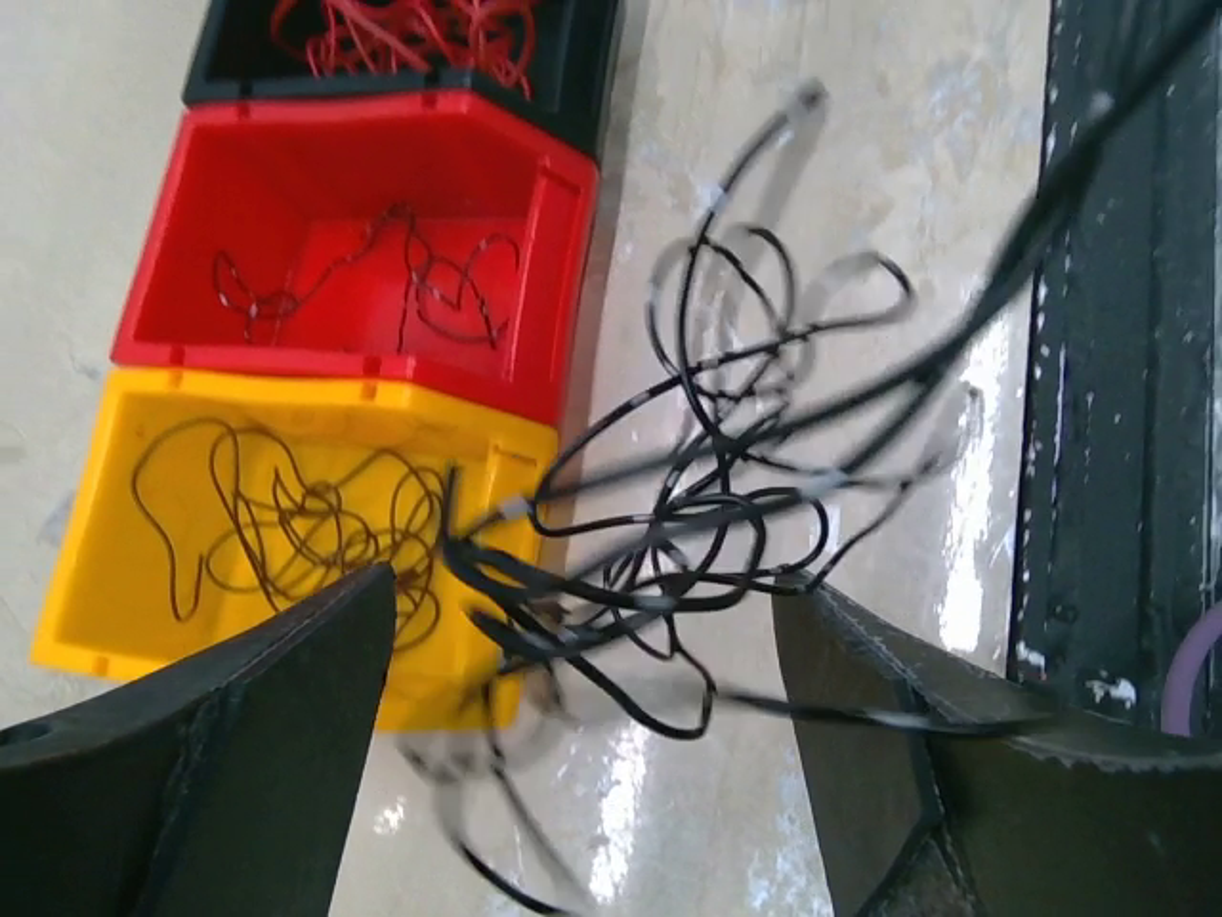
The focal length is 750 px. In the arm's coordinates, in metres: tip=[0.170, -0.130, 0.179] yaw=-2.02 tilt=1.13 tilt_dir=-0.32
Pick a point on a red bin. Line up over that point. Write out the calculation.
Red bin: pixel (344, 115)
Where the gripper would land: (706, 629)
Error right in the picture ≈ -0.130 m
Error up in the picture ≈ 0.204 m
Picture right, in the arm's axes = (cos(yaw), sin(yaw)) = (cos(-2.02), sin(-2.02)) = (-0.434, -0.901)
Picture up, in the arm's axes = (-sin(yaw), cos(yaw)) = (0.901, -0.434)
Move = error right * picture right + error up * picture up = -0.130 * (-0.434, -0.901) + 0.204 * (0.901, -0.434) = (0.240, 0.029) m
Goal = tip + move = (0.170, -0.130) + (0.240, 0.029) = (0.410, -0.101) m
Length of the move = sqrt(0.240^2 + 0.029^2) = 0.242 m
Already lined up (within 0.02 m)? 0.242 >= 0.02, so no
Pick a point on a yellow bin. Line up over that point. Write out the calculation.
Yellow bin: pixel (115, 612)
Where the gripper would land: (706, 629)
Error right in the picture ≈ -0.228 m
Error up in the picture ≈ 0.006 m
Picture right, in the arm's axes = (cos(yaw), sin(yaw)) = (cos(-2.02), sin(-2.02)) = (-0.434, -0.901)
Picture up, in the arm's axes = (-sin(yaw), cos(yaw)) = (0.901, -0.434)
Move = error right * picture right + error up * picture up = -0.228 * (-0.434, -0.901) + 0.006 * (0.901, -0.434) = (0.104, 0.203) m
Goal = tip + move = (0.170, -0.130) + (0.104, 0.203) = (0.274, 0.073) m
Length of the move = sqrt(0.104^2 + 0.203^2) = 0.228 m
Already lined up (within 0.02 m)? 0.228 >= 0.02, so no
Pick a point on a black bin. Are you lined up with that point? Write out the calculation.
Black bin: pixel (592, 58)
Where the gripper would land: (706, 629)
Error right in the picture ≈ -0.037 m
Error up in the picture ≈ 0.250 m
Picture right, in the arm's axes = (cos(yaw), sin(yaw)) = (cos(-2.02), sin(-2.02)) = (-0.434, -0.901)
Picture up, in the arm's axes = (-sin(yaw), cos(yaw)) = (0.901, -0.434)
Move = error right * picture right + error up * picture up = -0.037 * (-0.434, -0.901) + 0.250 * (0.901, -0.434) = (0.241, -0.075) m
Goal = tip + move = (0.170, -0.130) + (0.241, -0.075) = (0.411, -0.205) m
Length of the move = sqrt(0.241^2 + (-0.075)^2) = 0.252 m
Lined up (within 0.02 m)? 0.252 >= 0.02, so no
